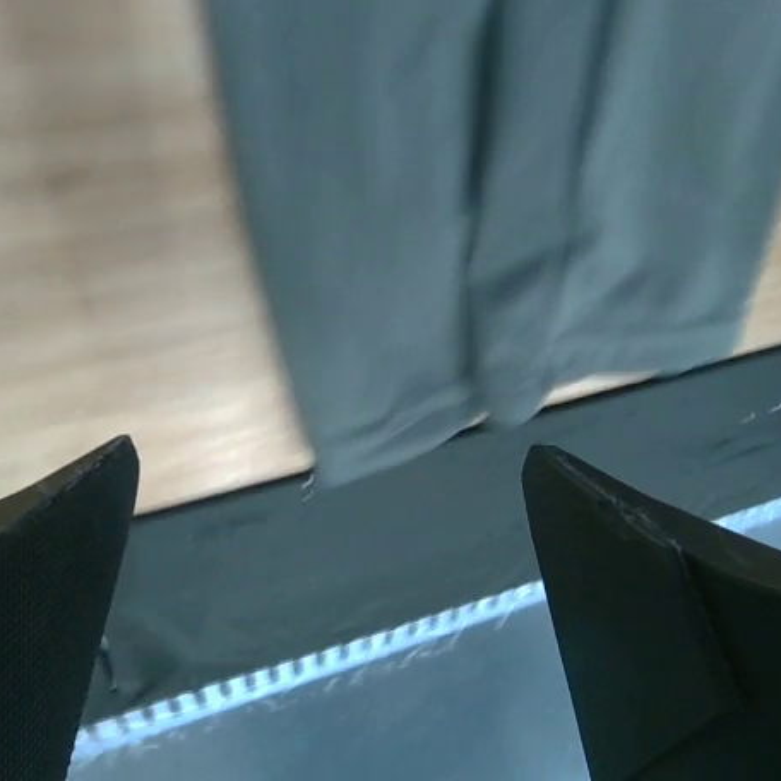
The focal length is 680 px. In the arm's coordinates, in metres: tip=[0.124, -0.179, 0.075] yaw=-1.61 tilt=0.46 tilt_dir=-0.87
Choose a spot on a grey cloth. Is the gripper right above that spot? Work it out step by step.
Grey cloth: at (511, 165)
Going straight down, the gripper lands at: (265, 329)
Error right in the picture ≈ 0.067 m
Error up in the picture ≈ 0.046 m
Picture right, in the arm's axes = (cos(yaw), sin(yaw)) = (cos(-1.61), sin(-1.61)) = (-0.039, -0.999)
Picture up, in the arm's axes = (-sin(yaw), cos(yaw)) = (0.999, -0.039)
Move = error right · picture right + error up · picture up = 0.067 · (-0.039, -0.999) + 0.046 · (0.999, -0.039) = (0.043, -0.069) m
New position = tip + move = (0.124, -0.179) + (0.043, -0.069) = (0.167, -0.248) m
Distance to move = √(0.043² + (-0.069)²) = 0.081 m
Lined up (within 0.02 m)? 0.081 ≥ 0.02, so no
